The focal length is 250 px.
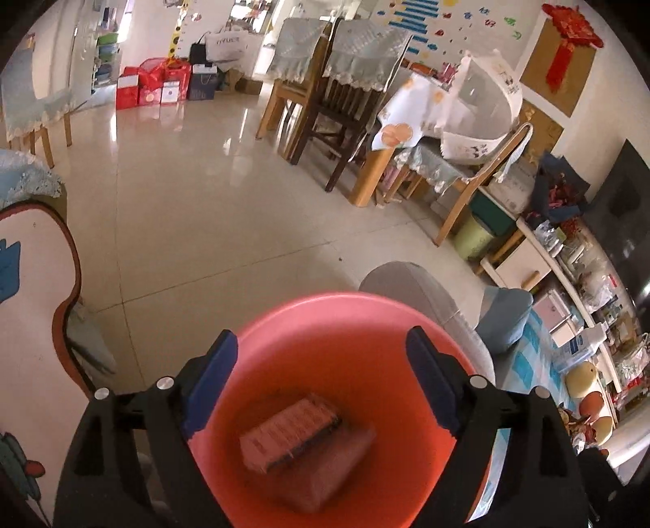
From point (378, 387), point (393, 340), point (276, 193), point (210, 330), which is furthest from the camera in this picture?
point (276, 193)

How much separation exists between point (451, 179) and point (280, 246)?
922 millimetres

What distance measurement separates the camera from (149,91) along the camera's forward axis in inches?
58.07

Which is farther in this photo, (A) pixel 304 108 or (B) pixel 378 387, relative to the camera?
(A) pixel 304 108

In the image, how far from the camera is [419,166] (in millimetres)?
1201

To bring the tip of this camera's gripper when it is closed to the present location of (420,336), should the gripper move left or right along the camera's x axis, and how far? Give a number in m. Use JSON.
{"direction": "right", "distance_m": 0.042}

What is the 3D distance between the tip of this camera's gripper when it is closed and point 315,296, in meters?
0.043

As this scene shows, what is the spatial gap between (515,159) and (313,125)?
115.2 cm

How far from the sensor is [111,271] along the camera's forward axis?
60.2cm

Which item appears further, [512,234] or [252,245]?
[512,234]

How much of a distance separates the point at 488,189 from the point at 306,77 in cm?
121.5

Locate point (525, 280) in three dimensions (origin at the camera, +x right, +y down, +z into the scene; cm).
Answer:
(113.9, 8.9, 104.2)

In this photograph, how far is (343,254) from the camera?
1015mm

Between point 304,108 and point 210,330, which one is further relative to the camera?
point 304,108

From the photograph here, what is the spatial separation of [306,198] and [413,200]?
0.872 m

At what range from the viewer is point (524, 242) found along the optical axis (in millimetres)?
1013

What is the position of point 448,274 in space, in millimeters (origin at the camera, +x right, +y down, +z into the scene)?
(676, 50, 1201)

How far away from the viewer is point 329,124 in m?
1.327

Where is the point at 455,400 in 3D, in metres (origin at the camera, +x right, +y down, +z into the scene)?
(0.042, 0.043, 0.062)

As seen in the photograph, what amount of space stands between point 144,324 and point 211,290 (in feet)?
0.780

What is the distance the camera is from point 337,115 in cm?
109.0

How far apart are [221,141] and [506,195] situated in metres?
1.806

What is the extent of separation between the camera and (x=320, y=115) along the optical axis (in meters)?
1.249

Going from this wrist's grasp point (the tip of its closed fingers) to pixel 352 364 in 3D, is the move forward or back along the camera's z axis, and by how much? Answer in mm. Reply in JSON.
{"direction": "forward", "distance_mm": 89}

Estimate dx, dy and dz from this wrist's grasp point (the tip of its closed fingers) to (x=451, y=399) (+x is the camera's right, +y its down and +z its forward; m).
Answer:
(0.042, 0.009, -0.067)

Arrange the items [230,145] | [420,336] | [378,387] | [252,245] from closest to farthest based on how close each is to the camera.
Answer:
[420,336] < [378,387] < [252,245] < [230,145]

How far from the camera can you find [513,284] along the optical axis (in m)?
1.107
